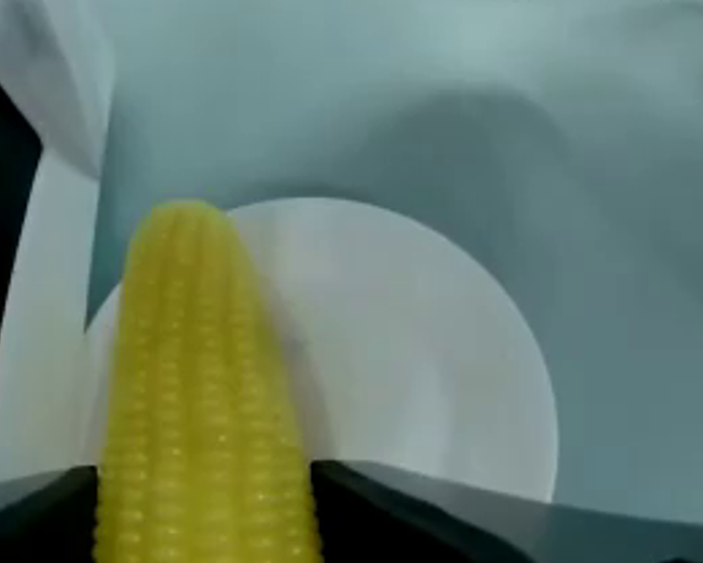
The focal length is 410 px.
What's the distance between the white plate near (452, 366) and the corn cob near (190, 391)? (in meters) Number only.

0.084

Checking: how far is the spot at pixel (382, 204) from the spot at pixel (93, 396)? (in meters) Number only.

0.132

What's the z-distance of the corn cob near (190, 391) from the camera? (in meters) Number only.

0.088

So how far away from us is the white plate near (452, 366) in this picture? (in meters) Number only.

0.136

